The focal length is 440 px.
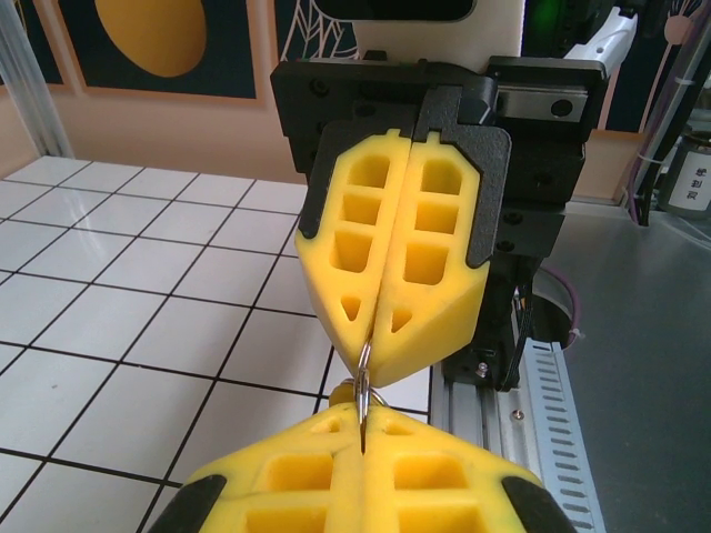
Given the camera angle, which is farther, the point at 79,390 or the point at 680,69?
the point at 680,69

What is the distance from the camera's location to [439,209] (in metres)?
0.114

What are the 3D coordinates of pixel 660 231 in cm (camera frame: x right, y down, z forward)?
(44.7, -5.5, 63.3)

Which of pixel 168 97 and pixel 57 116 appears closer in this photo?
pixel 168 97

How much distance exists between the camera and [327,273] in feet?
0.367

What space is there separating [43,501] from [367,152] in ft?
1.208

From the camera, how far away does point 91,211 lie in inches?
24.99

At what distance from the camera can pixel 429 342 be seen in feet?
0.364

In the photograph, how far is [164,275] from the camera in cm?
52.7

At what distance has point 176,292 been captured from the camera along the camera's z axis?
1.655 feet

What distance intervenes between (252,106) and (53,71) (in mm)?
356

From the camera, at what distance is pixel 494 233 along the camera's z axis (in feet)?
0.357

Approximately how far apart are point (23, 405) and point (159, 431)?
5.07 inches

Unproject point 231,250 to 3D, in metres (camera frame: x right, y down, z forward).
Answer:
(-0.158, -0.024, 0.572)

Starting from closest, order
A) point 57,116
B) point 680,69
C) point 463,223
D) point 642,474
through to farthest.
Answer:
point 463,223 < point 642,474 < point 680,69 < point 57,116

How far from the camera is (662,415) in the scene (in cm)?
39.3

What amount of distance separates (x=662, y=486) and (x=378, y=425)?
15.11 inches
